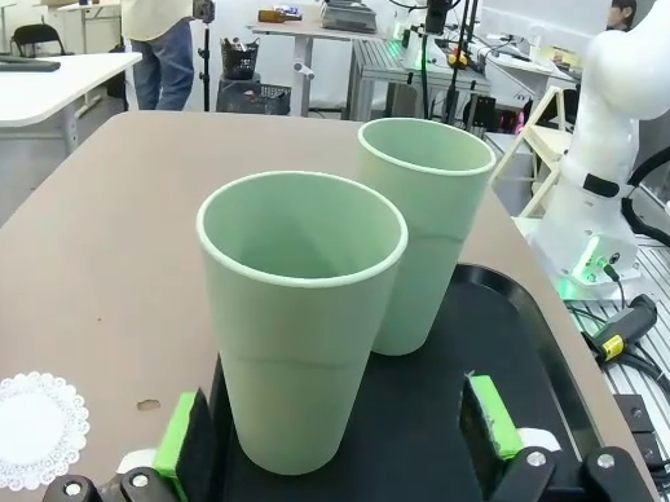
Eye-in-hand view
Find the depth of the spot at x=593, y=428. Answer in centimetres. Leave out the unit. 28
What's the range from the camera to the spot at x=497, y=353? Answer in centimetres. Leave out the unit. 35
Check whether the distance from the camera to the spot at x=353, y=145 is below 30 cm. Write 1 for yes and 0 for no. 0
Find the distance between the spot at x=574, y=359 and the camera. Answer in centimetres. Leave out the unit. 35
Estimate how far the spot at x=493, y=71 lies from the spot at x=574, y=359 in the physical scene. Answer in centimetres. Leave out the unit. 225
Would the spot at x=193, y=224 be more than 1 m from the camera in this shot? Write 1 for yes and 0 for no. 0
